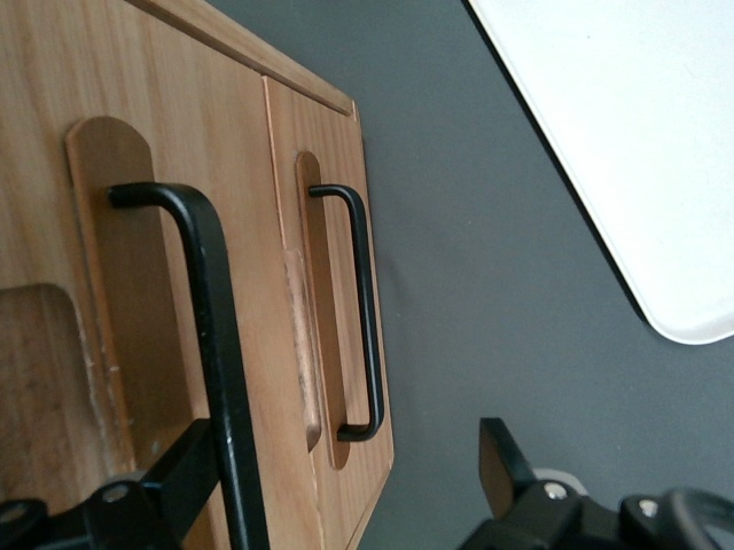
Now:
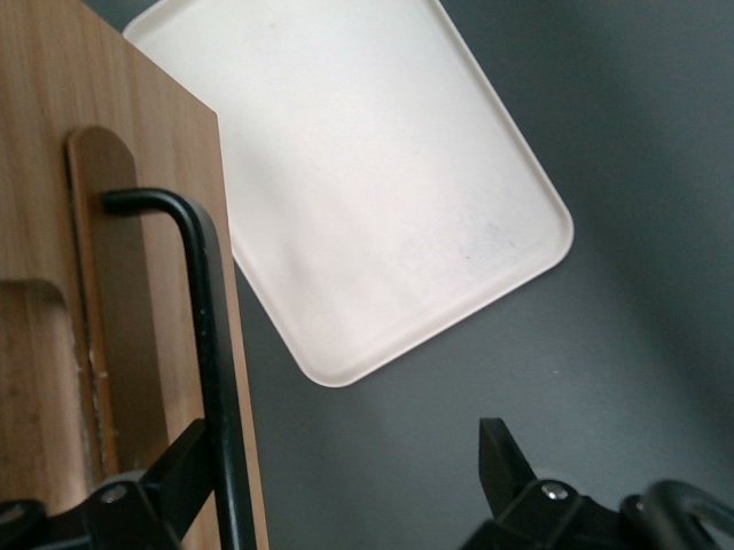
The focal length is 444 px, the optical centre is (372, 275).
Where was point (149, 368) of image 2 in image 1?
moved
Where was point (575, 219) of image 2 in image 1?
out of view
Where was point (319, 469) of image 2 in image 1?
[642, 429]
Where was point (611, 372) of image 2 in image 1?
out of view
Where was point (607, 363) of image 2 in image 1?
out of view
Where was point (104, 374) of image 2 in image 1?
moved
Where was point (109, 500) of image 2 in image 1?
on the gripper
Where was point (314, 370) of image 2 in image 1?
[653, 320]
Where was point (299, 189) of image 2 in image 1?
[662, 102]
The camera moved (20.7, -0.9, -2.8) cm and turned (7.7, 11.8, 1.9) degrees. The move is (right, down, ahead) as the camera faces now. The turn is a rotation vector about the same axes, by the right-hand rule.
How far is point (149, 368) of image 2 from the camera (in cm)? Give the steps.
Same point in image 1: it moved, so can't triangulate
Depth by eye: about 15.1 cm
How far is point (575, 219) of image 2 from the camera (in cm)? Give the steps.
Same point in image 1: out of view, so can't triangulate
Depth by eye: about 39.0 cm
